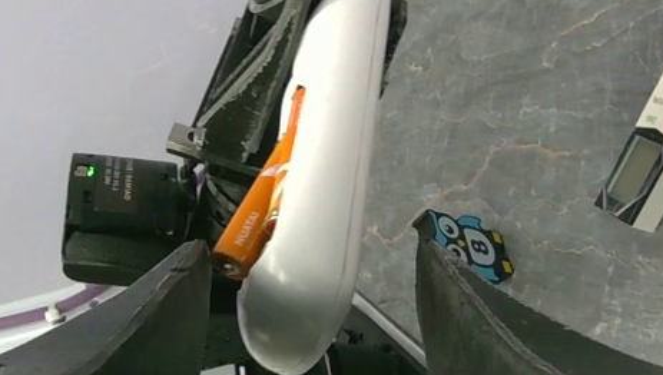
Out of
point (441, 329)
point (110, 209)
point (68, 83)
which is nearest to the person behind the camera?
point (441, 329)

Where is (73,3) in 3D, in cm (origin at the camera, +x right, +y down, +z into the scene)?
(-26.7, -19.0, 63.0)

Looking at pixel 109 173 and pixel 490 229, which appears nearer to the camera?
pixel 109 173

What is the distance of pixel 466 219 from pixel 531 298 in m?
0.07

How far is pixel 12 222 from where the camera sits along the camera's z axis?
661 mm

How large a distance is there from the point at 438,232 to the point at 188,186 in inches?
7.39

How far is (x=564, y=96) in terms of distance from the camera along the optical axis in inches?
17.28

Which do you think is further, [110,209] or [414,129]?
[414,129]

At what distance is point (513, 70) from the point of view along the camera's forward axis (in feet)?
1.61

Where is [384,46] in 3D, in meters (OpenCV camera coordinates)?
(0.014, -0.038, 0.167)

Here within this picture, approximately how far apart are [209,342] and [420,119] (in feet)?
1.06

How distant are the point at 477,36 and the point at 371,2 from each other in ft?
1.29

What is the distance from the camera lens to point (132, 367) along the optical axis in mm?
83

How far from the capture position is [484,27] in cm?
53.2

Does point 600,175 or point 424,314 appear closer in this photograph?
point 424,314

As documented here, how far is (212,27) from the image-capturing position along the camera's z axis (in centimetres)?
69.2

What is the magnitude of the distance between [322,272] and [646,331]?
0.976ft

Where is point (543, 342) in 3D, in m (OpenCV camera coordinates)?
(0.029, 0.021, 0.085)

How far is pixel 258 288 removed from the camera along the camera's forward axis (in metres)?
0.13

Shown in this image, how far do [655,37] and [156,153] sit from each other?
1.686 ft

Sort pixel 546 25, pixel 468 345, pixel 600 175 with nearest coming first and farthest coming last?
pixel 468 345, pixel 600 175, pixel 546 25

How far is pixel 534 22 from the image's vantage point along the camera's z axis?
481mm

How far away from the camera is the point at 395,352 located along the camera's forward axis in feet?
1.73
